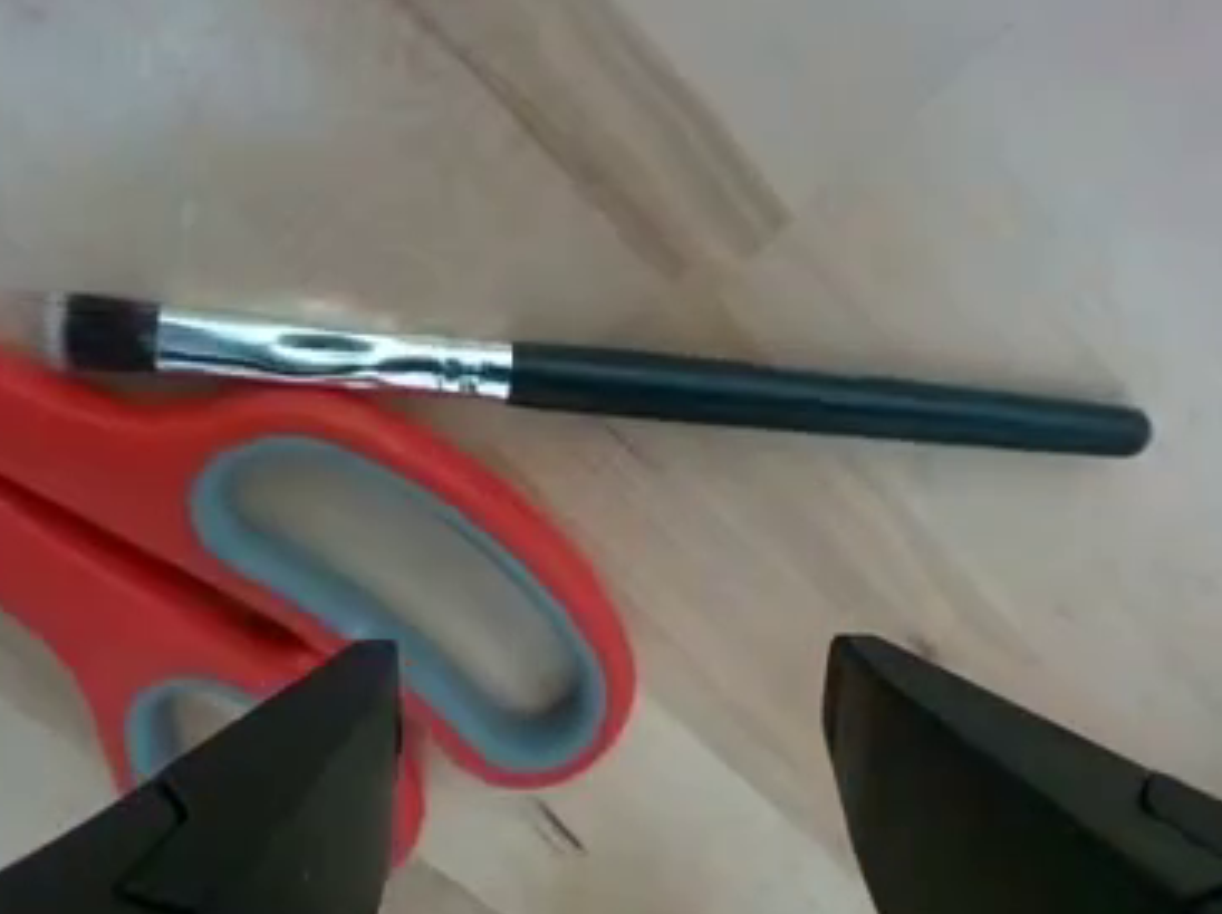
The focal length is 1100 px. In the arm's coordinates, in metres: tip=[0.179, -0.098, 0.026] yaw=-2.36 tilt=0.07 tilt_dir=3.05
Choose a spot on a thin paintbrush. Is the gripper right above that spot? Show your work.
Thin paintbrush: at (607, 369)
Spot straight below the gripper: (601, 537)
Gap right in the image ≈ -0.001 m
Gap up in the image ≈ 0.025 m
Image right, in the arm's axes = (cos(yaw), sin(yaw)) = (cos(-2.36), sin(-2.36)) = (-0.710, -0.704)
Image up, in the arm's axes = (-sin(yaw), cos(yaw)) = (0.704, -0.710)
Move = gap right * image right + gap up * image up = -0.001 * (-0.710, -0.704) + 0.025 * (0.704, -0.710) = (0.018, -0.017) m
Target = tip + move = (0.179, -0.098) + (0.018, -0.017) = (0.197, -0.115) m
Distance to move = sqrt(0.018^2 + (-0.017)^2) = 0.025 m
Lined up (within 0.02 m)? 0.025 >= 0.02, so no
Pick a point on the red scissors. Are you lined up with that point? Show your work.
Red scissors: at (222, 570)
Spot straight below the gripper: (601, 537)
Gap right in the image ≈ -0.048 m
Gap up in the image ≈ 0.000 m
Image right, in the arm's axes = (cos(yaw), sin(yaw)) = (cos(-2.36), sin(-2.36)) = (-0.710, -0.704)
Image up, in the arm's axes = (-sin(yaw), cos(yaw)) = (0.704, -0.710)
Move = gap right * image right + gap up * image up = -0.048 * (-0.710, -0.704) + 0.000 * (0.704, -0.710) = (0.034, 0.034) m
Target = tip + move = (0.179, -0.098) + (0.034, 0.034) = (0.213, -0.064) m
Distance to move = sqrt(0.034^2 + 0.034^2) = 0.048 m
Lined up (within 0.02 m)? 0.048 >= 0.02, so no
